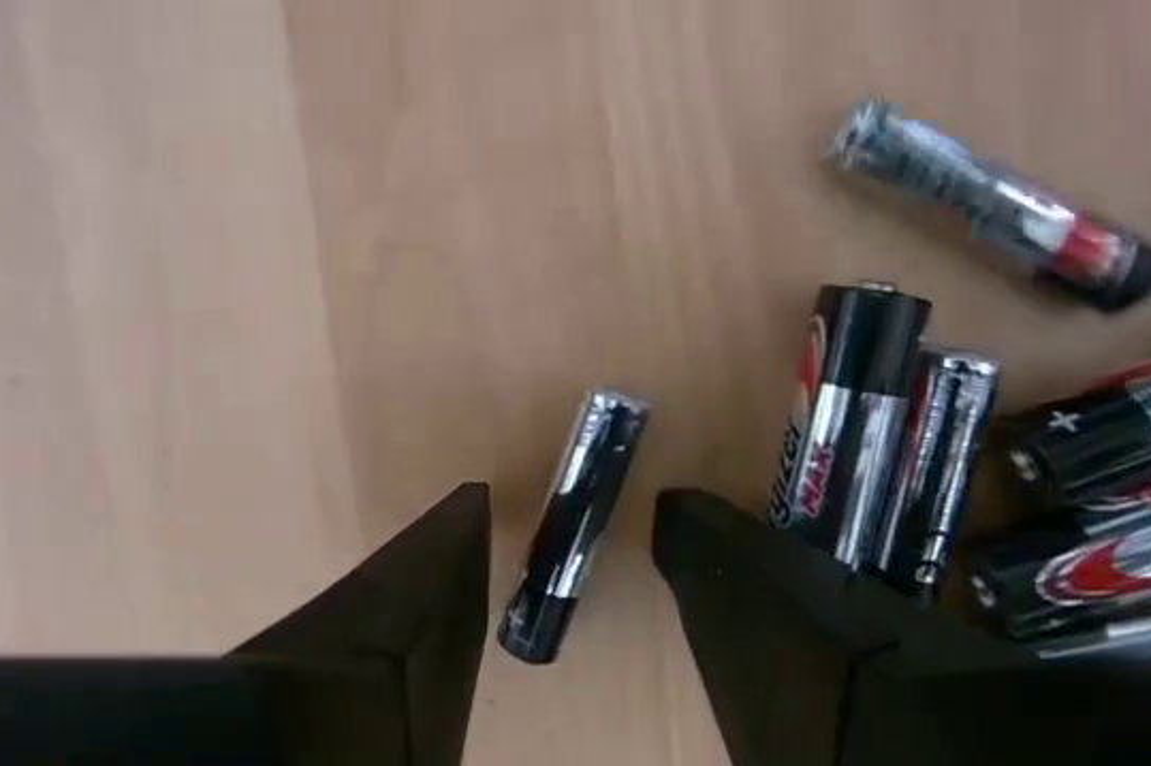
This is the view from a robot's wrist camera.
> Tell me the distance from the viewpoint to the thin battery near x=1098, y=444.
around 2.9 in
> Tell me the distance from the viewpoint to the small battery near x=609, y=423.
around 3.3 in
> real length of the small battery near x=609, y=423?
around 1.4 in
